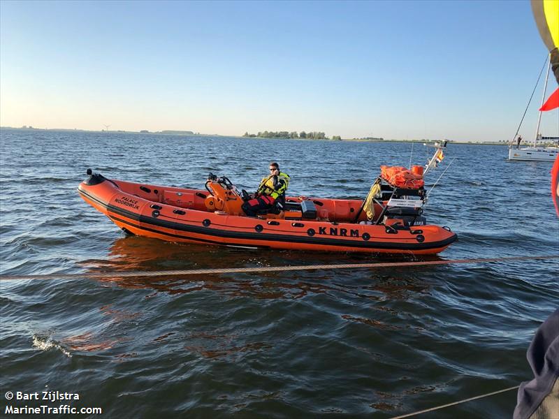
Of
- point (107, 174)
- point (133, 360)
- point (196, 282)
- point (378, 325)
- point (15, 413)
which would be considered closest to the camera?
point (15, 413)

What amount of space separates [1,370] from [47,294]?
6.17 ft

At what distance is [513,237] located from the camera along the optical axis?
9539 mm

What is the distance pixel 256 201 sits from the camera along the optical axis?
26.6 ft

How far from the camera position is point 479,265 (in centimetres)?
754

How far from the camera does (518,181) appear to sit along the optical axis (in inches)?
858

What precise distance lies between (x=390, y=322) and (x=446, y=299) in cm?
138

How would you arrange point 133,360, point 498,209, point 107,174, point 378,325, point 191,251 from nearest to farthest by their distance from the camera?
point 133,360
point 378,325
point 191,251
point 498,209
point 107,174

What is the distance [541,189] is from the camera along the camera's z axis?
1869 cm

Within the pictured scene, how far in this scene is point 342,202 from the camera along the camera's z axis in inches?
354

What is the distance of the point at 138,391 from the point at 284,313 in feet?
7.05

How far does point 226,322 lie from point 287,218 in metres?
3.67

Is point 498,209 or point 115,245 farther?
point 498,209

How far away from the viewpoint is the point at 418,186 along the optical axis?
7.59 m

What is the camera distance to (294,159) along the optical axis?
116 ft

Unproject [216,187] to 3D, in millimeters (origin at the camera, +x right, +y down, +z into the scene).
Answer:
(-1334, -469, 8109)

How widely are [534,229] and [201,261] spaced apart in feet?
29.9

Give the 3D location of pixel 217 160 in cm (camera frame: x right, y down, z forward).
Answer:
(-495, -389, 3045)

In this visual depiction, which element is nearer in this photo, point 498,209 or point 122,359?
point 122,359

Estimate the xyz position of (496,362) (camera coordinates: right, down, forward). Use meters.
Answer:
(2.43, 1.71, 4.27)

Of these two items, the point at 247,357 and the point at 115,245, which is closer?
the point at 247,357

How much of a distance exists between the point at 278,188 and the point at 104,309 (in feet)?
13.4

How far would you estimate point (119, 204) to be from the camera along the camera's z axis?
7.74 m
